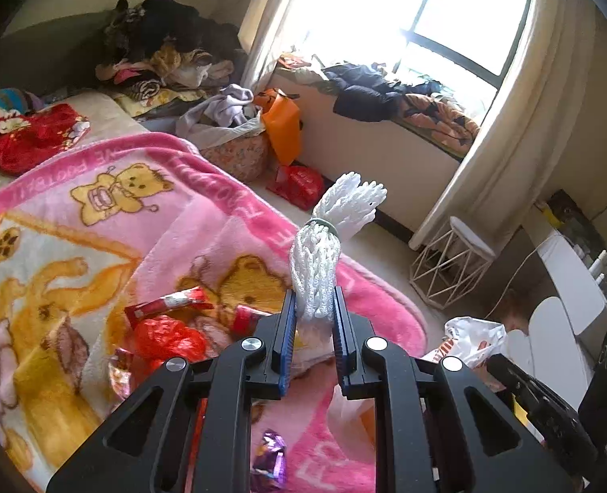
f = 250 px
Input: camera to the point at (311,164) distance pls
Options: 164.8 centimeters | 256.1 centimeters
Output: 164.8 centimeters
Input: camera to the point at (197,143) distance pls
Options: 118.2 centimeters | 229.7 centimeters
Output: 118.2 centimeters
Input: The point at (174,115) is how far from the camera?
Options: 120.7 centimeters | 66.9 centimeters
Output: 120.7 centimeters
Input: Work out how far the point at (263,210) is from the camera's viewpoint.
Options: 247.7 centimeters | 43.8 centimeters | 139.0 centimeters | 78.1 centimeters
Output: 43.8 centimeters
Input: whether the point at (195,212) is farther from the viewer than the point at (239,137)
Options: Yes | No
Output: No
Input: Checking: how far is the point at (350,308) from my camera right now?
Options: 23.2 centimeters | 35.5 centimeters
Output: 35.5 centimeters
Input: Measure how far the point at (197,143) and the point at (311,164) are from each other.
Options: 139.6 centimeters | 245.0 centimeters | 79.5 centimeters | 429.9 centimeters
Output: 79.5 centimeters
